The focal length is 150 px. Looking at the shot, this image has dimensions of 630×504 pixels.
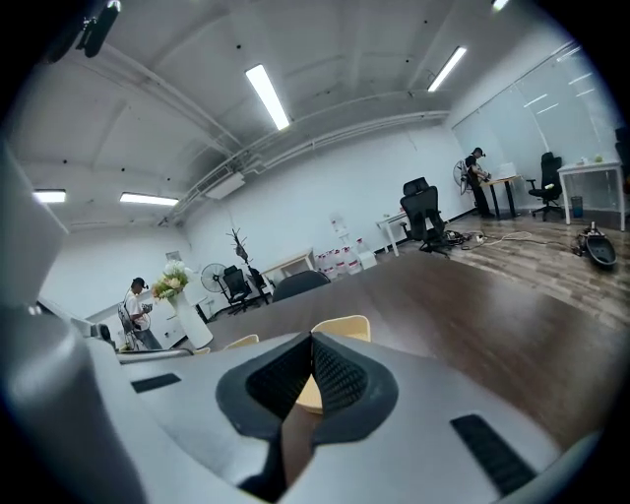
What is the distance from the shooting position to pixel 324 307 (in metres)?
0.438

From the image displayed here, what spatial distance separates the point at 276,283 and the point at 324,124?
3.803m

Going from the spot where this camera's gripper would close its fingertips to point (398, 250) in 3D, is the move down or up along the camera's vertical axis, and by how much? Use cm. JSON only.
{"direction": "up", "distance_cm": 21.0}

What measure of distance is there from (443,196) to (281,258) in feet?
13.372

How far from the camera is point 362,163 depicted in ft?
9.251

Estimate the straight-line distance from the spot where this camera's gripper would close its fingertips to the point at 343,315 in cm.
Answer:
28.0

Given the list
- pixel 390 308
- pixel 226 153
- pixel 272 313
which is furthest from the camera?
pixel 226 153

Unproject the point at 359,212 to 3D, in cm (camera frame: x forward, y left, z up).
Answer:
(298.7, -95.1, 97.7)

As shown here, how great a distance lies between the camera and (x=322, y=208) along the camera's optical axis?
3073mm

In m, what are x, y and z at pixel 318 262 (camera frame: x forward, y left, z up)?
(3.142, -0.080, -0.084)

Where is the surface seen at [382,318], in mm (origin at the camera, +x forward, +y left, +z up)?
(285, -142, -126)

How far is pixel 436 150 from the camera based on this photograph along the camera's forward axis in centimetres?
251.6

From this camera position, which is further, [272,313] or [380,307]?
[272,313]

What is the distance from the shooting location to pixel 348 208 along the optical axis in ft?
9.857

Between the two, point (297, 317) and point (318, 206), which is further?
point (318, 206)

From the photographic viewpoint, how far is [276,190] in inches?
122.69

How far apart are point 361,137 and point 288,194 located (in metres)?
2.120

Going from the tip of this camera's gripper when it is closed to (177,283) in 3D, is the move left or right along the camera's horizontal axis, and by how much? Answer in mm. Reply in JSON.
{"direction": "left", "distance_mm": 493}

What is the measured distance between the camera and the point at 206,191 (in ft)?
8.301

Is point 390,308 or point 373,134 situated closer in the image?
point 390,308

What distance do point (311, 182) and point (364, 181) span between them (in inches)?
44.92

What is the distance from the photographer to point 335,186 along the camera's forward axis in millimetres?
2968

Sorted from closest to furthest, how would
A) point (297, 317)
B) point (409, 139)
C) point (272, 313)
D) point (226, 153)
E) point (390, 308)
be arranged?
point (390, 308), point (297, 317), point (272, 313), point (226, 153), point (409, 139)

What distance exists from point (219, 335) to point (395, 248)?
2.725 metres

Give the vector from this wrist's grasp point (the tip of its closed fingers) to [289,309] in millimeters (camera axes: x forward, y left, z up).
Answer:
(421, 84, -135)

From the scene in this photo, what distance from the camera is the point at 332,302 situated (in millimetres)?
449

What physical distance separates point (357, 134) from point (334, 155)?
669 millimetres
